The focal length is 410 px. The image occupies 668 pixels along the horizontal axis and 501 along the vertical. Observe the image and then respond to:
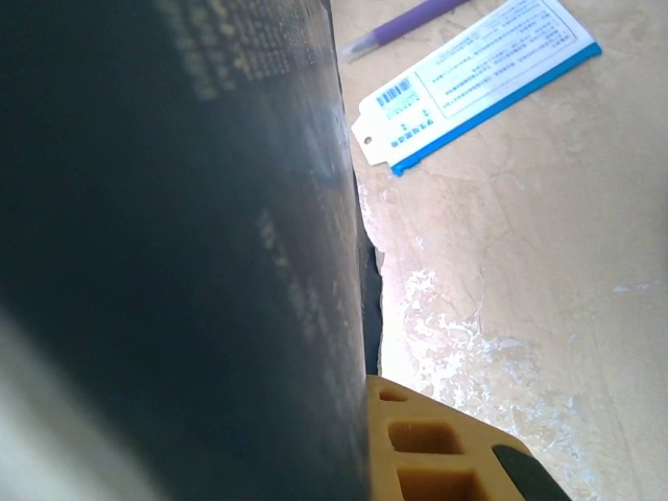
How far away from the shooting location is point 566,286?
27.7cm

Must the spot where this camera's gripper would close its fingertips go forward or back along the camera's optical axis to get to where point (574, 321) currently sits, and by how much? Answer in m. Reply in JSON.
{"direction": "forward", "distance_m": 0.177}

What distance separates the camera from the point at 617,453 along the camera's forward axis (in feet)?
0.80

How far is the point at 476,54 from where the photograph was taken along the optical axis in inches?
13.51

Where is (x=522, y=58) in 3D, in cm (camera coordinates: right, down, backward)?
(15.3, -15.1, -32.6)

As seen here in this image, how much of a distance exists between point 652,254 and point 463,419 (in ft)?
0.87

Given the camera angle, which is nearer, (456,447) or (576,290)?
(456,447)

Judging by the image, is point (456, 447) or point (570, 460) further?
point (570, 460)

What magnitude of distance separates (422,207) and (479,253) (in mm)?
59

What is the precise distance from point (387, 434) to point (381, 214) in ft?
0.94

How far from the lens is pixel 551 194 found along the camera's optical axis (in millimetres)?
295

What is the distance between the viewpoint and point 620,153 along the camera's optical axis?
28.2cm

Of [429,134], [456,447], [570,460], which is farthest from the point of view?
[429,134]

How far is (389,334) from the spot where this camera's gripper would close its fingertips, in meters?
0.23

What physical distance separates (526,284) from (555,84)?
157 mm

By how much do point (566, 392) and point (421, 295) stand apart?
0.374 ft

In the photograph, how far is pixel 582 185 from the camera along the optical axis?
0.943ft

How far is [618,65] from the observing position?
0.30m

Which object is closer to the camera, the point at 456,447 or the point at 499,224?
the point at 456,447

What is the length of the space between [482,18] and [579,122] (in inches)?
5.12

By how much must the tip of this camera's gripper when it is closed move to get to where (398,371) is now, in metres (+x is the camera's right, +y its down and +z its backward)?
(0.050, 0.059, -0.218)

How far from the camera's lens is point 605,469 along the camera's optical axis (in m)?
0.25

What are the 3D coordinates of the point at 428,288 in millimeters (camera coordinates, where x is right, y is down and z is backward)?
(75, 31, -317)

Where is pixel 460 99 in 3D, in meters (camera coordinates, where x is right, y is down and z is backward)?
(0.107, -0.123, -0.340)

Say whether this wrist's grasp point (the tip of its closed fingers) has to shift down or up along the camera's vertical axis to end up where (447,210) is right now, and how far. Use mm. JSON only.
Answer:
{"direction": "up", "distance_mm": 64}

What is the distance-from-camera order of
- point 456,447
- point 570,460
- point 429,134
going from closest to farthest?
point 456,447
point 570,460
point 429,134

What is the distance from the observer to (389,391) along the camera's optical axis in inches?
3.17
